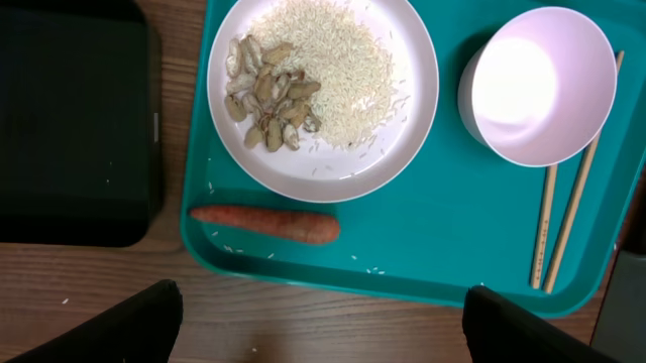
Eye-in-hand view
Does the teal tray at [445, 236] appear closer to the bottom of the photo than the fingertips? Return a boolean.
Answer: False.
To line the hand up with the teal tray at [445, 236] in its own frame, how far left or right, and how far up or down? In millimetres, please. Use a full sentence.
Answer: It's 118 millimetres to the right and 116 millimetres down in the gripper's frame.
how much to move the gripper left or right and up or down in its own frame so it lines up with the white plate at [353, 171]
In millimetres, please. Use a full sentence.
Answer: Move the gripper 26 millimetres to the right and 49 millimetres down.
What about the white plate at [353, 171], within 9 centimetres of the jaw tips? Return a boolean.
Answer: false
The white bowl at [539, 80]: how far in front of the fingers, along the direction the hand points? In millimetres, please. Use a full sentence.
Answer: The approach depth from the fingertips to the white bowl at [539, 80] is about 230 millimetres.
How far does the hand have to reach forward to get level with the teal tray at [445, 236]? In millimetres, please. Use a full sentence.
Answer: Along where the gripper points, the separation between its tips and the teal tray at [445, 236] is 193 millimetres.
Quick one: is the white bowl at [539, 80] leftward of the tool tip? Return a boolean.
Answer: false
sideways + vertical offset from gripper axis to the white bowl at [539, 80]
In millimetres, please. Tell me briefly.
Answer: Move 192 millimetres to the right and 27 millimetres up.
